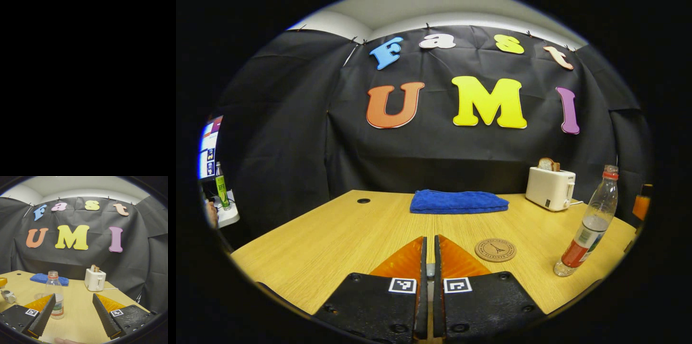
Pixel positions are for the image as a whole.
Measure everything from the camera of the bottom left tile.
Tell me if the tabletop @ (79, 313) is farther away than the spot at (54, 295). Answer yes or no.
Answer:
yes
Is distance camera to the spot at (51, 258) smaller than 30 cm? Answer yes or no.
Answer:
no
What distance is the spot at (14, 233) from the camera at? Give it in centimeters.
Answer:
74.4 cm
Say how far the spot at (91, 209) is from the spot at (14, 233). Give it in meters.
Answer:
1.246 m
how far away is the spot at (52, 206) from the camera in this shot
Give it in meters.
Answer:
0.831 m
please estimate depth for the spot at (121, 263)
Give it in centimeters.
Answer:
68.4 cm
